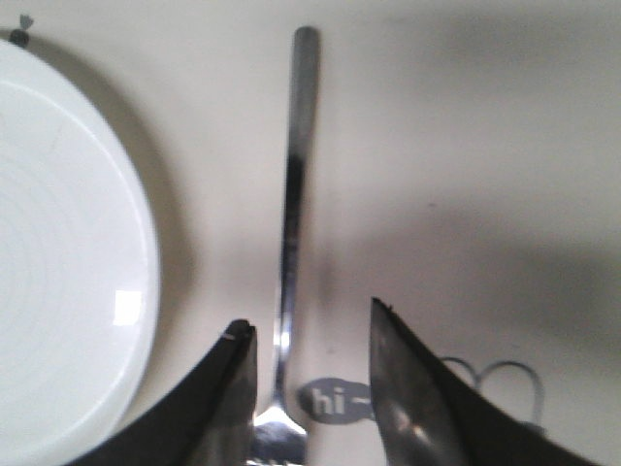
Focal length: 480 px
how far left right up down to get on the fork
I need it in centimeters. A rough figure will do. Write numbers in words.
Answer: left one centimetre; down six centimetres
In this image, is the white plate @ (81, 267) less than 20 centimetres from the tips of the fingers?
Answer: yes
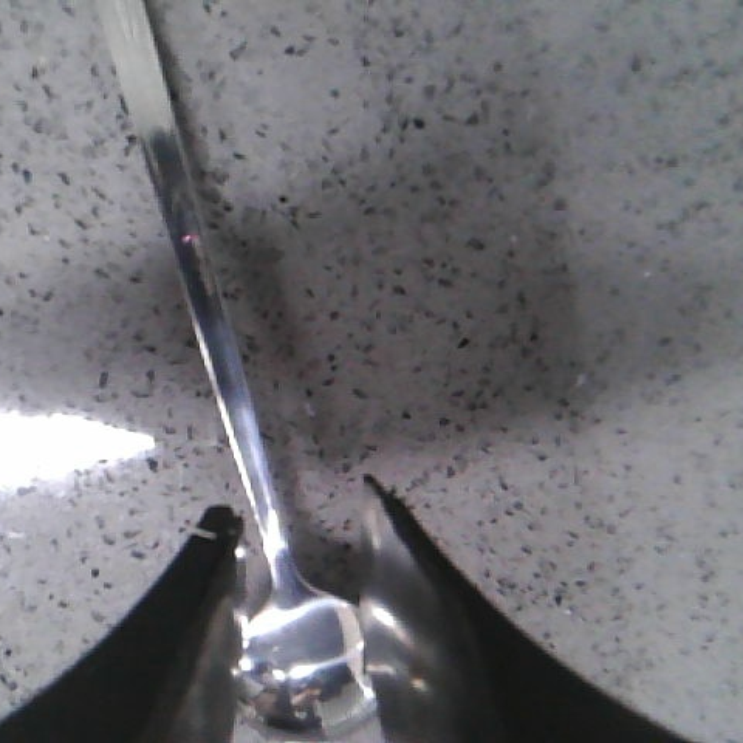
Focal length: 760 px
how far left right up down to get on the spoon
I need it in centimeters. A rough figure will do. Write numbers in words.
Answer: left zero centimetres; down six centimetres
